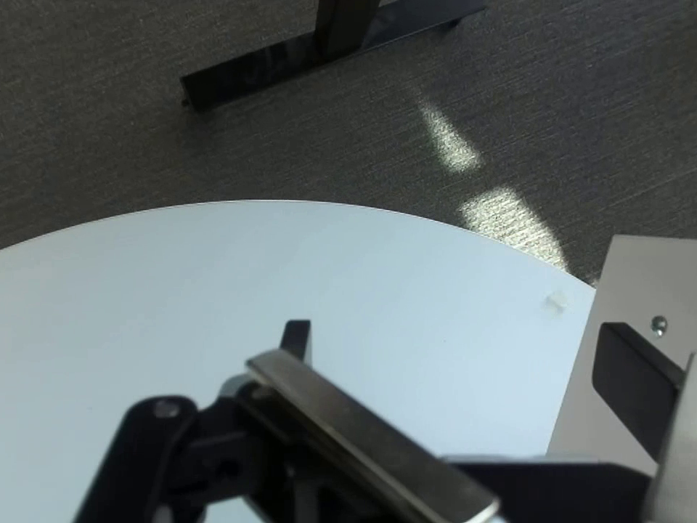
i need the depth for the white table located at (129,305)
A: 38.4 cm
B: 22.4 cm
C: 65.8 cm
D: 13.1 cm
A

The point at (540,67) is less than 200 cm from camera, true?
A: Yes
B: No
A

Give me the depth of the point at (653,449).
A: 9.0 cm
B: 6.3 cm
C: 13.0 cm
C

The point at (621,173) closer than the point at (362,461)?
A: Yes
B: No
B

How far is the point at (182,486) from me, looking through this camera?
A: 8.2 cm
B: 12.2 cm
A

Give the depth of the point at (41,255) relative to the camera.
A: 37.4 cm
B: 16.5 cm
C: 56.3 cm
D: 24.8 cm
A

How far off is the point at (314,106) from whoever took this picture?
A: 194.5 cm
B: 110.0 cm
B

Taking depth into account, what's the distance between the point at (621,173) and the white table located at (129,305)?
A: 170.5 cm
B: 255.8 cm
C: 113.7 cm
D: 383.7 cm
C

